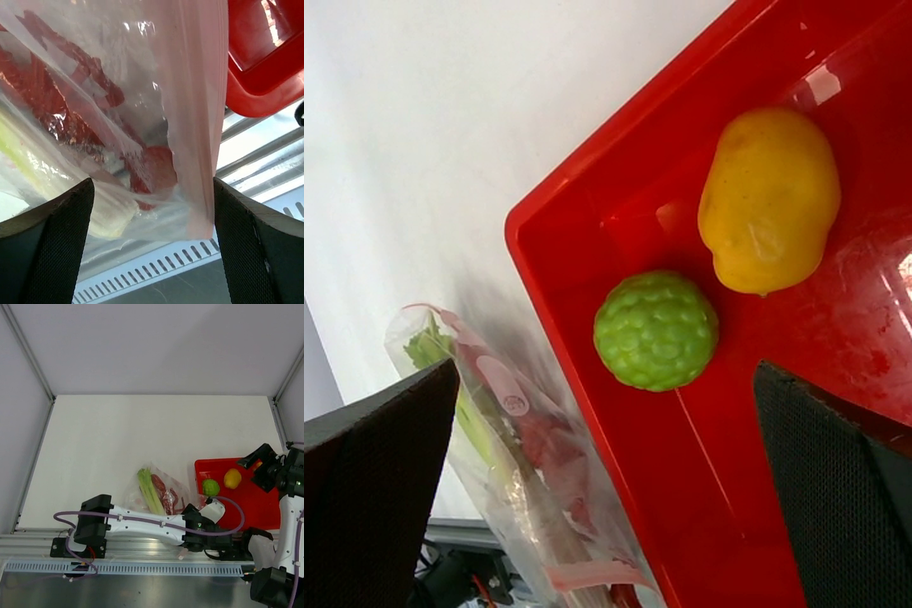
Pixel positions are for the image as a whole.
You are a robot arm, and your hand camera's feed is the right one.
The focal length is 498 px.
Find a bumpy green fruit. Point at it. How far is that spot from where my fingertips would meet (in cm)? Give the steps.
Where the fingertips would meet: at (602, 365), depth ~ 14.9 cm
Bumpy green fruit: at (654, 328), depth ~ 29.0 cm
Forward = object depth - fingertip depth = 29.0 - 14.9 = 14.1 cm
Right of the fingertips ~ 2.9 cm
Down from the fingertips ~ -0.5 cm
Straight-line distance = sqrt(forward**2 + right**2 + down**2) = sqrt(14.1**2 + 2.9**2 + (-0.5)**2) = 14.4 cm
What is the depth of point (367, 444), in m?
0.094
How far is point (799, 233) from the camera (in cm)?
23.9
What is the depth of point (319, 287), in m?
0.816
